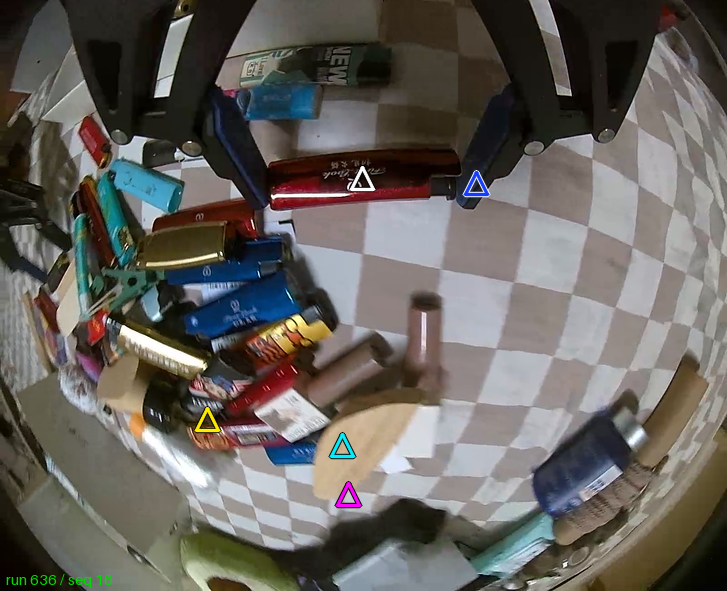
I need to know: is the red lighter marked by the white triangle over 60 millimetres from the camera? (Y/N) Y
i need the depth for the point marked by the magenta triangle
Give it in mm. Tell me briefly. Approximately 176 millimetres.
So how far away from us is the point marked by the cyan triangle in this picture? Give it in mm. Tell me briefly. 116 millimetres from the camera.
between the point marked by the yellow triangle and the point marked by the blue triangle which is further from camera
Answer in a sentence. The more distant is the point marked by the yellow triangle.
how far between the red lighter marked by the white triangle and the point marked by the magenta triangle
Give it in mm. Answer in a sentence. It comes to 225 millimetres.
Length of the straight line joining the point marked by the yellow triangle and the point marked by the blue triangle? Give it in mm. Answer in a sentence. It comes to 205 millimetres.
